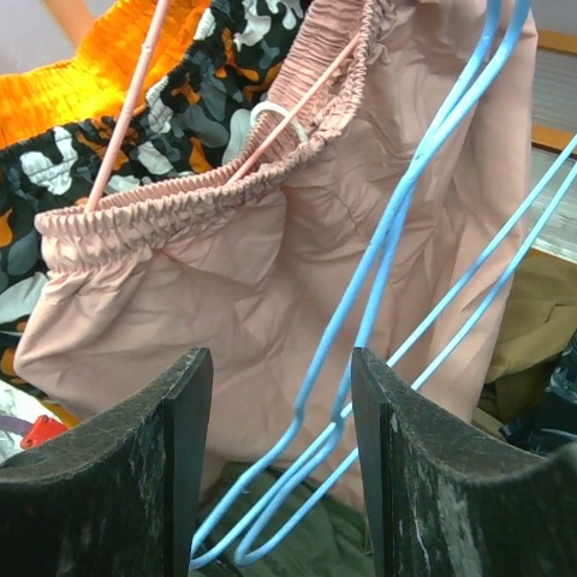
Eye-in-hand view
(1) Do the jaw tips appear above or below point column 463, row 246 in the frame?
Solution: In the frame, the jaw tips are below point column 463, row 246.
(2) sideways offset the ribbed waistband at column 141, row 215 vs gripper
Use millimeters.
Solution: Maybe 71 mm left.
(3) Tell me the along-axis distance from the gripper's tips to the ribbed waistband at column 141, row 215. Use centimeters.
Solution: It's 10.4 cm.
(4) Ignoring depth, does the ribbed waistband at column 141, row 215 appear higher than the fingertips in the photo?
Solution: Yes.
